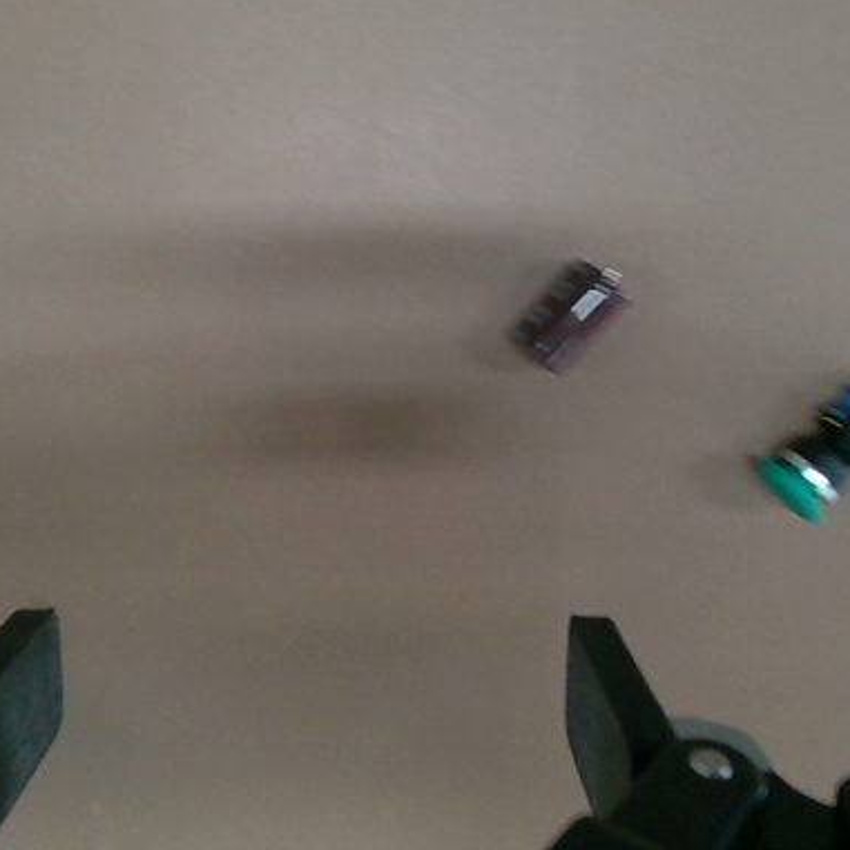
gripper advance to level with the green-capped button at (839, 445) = 10 inches
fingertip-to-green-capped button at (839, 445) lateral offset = Right by 9 inches
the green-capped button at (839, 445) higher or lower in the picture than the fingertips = Higher
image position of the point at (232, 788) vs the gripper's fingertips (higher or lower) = Lower
